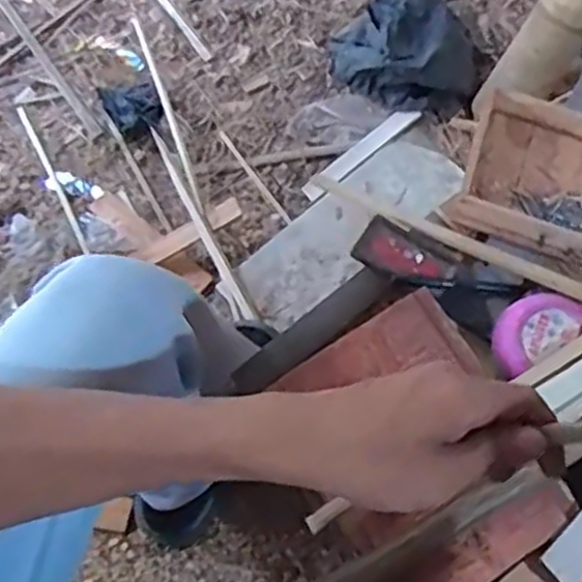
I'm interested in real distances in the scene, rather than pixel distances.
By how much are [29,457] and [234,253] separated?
0.63m

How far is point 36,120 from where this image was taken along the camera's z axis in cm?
101.0

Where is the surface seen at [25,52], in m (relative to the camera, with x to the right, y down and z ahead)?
(-0.383, -0.351, 1.046)

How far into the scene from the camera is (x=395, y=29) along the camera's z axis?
95.6 centimetres

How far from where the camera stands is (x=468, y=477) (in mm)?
345

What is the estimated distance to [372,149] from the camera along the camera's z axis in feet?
3.26

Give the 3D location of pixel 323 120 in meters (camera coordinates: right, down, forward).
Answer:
(0.049, -0.250, 1.024)

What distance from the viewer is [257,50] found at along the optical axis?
1064 mm

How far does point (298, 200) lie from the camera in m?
1.00

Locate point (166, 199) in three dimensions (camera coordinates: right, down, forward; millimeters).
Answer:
(-168, -131, 1001)

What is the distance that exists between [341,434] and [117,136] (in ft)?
2.51

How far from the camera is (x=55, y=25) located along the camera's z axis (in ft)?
3.48

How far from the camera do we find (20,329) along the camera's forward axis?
44.1 centimetres

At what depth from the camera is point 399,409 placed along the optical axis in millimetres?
341
